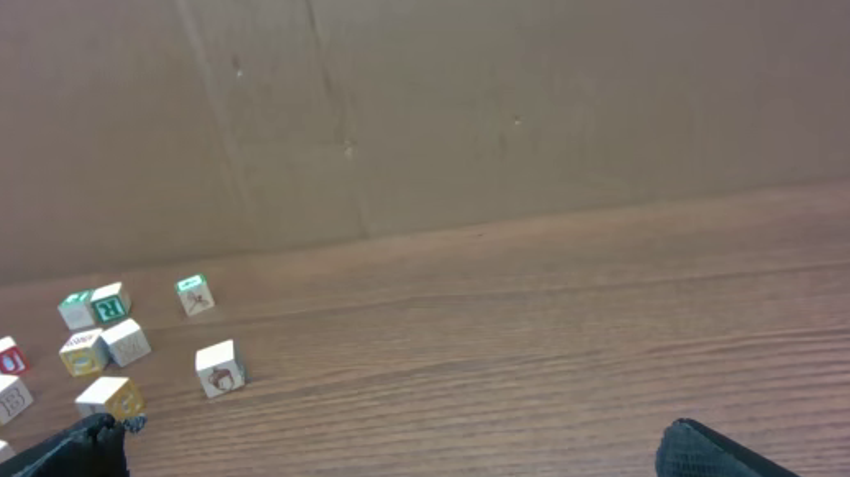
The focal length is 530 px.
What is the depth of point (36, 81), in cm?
63.2
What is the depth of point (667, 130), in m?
0.552
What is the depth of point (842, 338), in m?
0.345
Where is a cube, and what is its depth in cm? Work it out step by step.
Position in the image: (219, 359)
Edges: (212, 345), (228, 390)
Apparent span = sqrt((228 - 212)**2 + (390 - 345)**2) = 48 px
Actual span ~ 3.8 cm
Depth = focal length * actual span / apparent span = 530 * 3.8 / 48 = 42.0 cm
